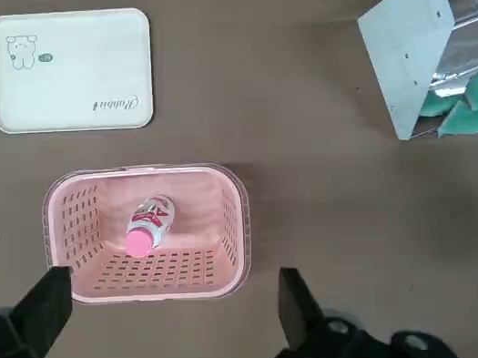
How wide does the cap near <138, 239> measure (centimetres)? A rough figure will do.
~4 cm

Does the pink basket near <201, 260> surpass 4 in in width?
Yes

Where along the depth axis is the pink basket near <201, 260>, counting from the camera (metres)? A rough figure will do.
~0.63 m

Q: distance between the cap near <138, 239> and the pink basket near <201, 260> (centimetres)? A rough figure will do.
~19 cm

